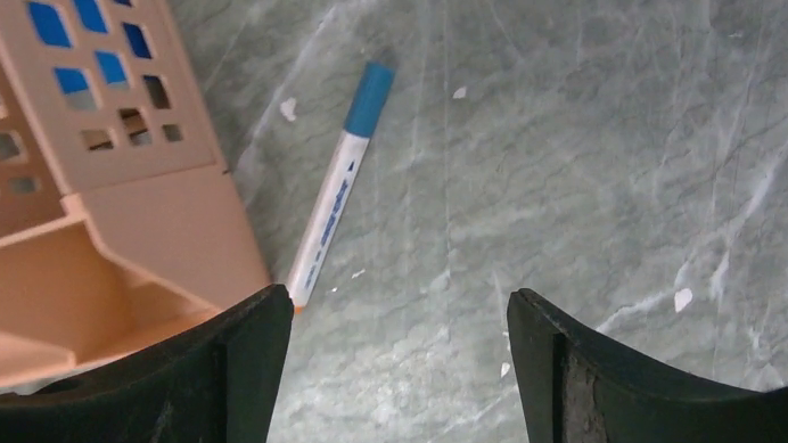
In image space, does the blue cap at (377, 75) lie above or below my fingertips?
The blue cap at (377, 75) appears above the fingertips in the picture.
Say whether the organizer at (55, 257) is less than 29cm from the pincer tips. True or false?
True.
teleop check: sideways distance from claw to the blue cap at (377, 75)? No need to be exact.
0.01m to the left, approximately.
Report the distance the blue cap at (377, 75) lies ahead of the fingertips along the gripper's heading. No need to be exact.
0.10m ahead.
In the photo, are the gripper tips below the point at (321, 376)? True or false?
False.
